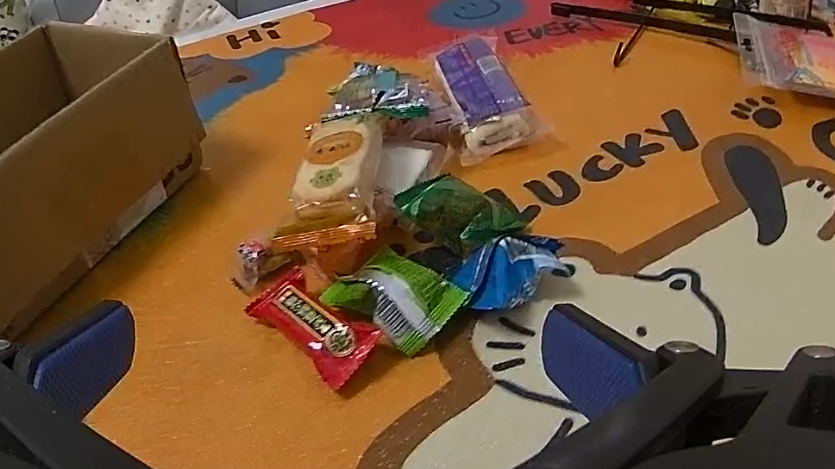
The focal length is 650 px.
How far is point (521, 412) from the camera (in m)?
0.251
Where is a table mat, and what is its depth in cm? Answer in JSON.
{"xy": [704, 205], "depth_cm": 33.0}
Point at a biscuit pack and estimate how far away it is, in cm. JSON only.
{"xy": [337, 166], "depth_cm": 32.3}
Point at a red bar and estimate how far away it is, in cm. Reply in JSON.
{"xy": [316, 326], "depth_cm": 28.9}
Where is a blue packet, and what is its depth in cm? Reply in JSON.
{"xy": [514, 274], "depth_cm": 29.1}
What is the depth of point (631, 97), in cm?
43.6
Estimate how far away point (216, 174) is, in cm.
44.2
